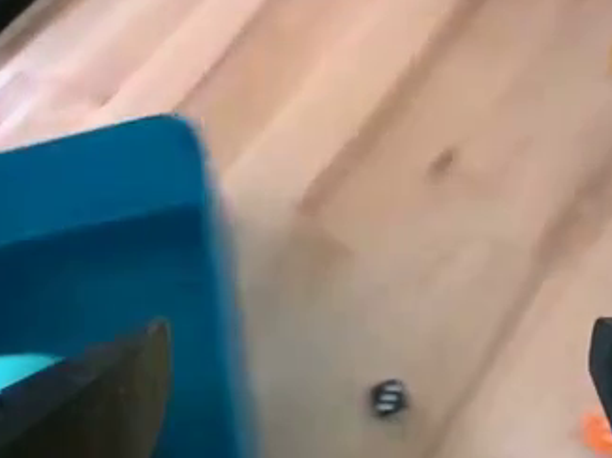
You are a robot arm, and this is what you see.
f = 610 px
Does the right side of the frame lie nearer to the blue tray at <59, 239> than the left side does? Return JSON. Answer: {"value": "no"}
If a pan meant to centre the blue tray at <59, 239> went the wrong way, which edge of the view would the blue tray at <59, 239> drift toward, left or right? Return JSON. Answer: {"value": "left"}
